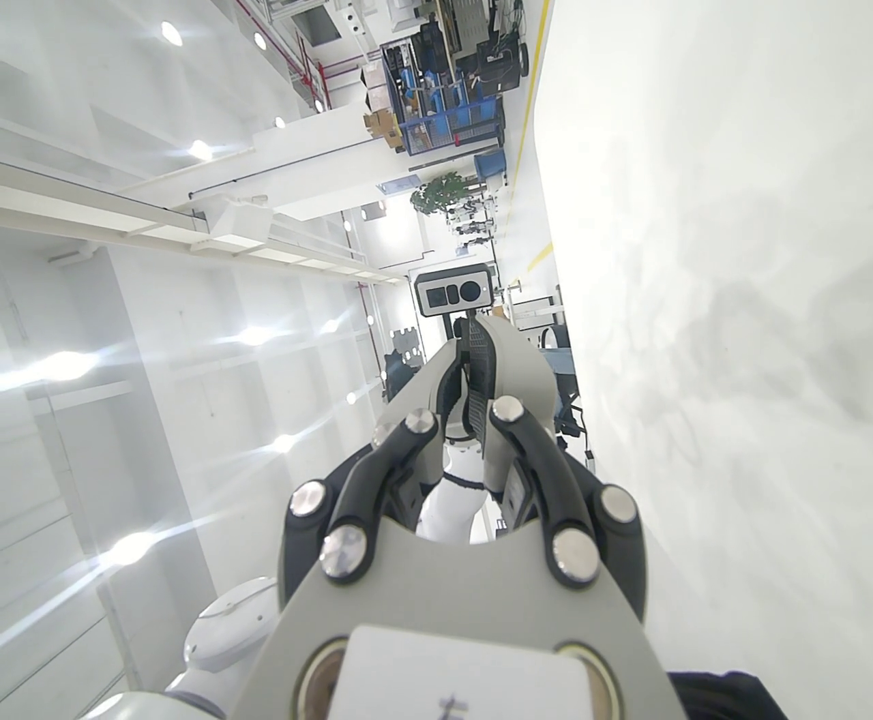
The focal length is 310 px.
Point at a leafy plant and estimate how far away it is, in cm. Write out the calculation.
Location: (444, 191)
Edges: (415, 208), (463, 180)
Span in the image = sqrt((463 - 415)^2 + (208 - 180)^2) = 56 px
Actual span: about 100.5 cm
Distance = focal length * actual span / span in the image = 310 * 100.5 / 56 = 556.3 cm
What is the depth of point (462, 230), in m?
6.564
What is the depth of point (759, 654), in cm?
18.5
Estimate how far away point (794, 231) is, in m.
0.121
